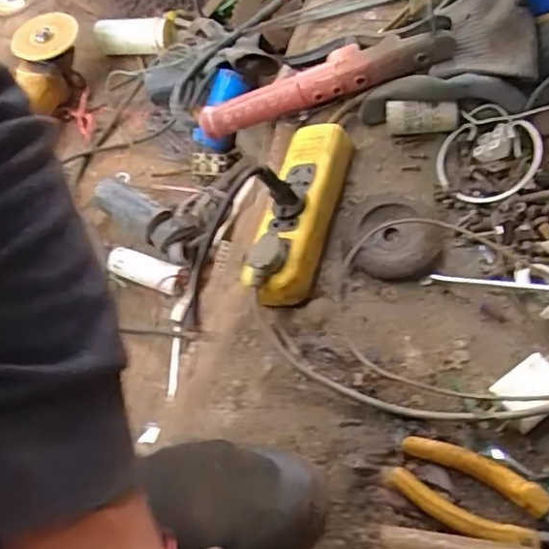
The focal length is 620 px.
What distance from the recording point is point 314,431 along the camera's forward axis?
19.31 inches

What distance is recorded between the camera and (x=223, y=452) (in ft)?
1.458

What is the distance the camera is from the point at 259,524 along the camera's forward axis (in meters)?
0.406

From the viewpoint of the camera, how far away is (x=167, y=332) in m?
0.726

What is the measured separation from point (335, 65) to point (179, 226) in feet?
0.872

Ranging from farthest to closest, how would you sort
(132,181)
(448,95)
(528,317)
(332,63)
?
1. (132,181)
2. (332,63)
3. (448,95)
4. (528,317)

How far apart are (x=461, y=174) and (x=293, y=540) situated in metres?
0.364

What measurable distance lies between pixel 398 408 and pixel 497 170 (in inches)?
9.63

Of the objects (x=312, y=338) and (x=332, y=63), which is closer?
(x=312, y=338)

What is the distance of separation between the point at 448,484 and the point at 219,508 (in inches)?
6.53

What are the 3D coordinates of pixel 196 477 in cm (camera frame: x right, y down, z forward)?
(-5.2, 13.6, 43.4)

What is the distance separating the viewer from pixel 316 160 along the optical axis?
23.43 inches

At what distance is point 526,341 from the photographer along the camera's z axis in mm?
501

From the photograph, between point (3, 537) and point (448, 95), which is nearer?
point (3, 537)

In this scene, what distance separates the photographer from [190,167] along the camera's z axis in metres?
0.835

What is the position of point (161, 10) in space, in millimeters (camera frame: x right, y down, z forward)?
(-194, -453, 1036)

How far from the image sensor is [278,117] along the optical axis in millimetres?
681

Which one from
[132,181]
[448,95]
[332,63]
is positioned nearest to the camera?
[448,95]

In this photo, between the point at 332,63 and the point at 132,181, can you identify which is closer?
the point at 332,63

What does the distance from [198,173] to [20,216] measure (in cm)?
57.9

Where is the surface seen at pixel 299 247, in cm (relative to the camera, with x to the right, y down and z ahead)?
(2.2, -2.4, 54.5)

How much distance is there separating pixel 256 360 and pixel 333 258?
0.387 ft

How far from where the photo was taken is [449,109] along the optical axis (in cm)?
58.9
